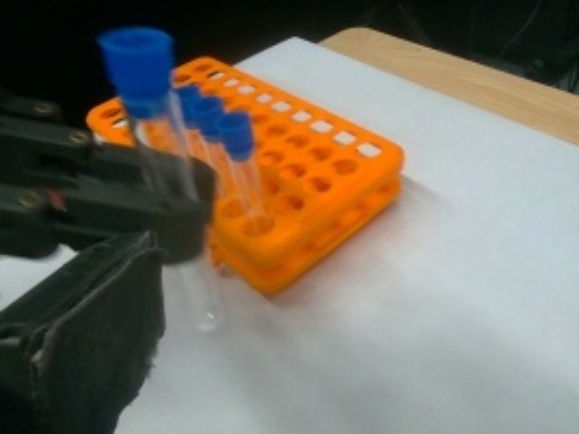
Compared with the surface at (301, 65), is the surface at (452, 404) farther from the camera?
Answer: no
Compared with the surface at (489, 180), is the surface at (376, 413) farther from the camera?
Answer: no
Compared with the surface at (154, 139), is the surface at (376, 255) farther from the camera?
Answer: yes
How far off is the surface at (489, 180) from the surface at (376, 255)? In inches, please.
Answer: 4.2 inches
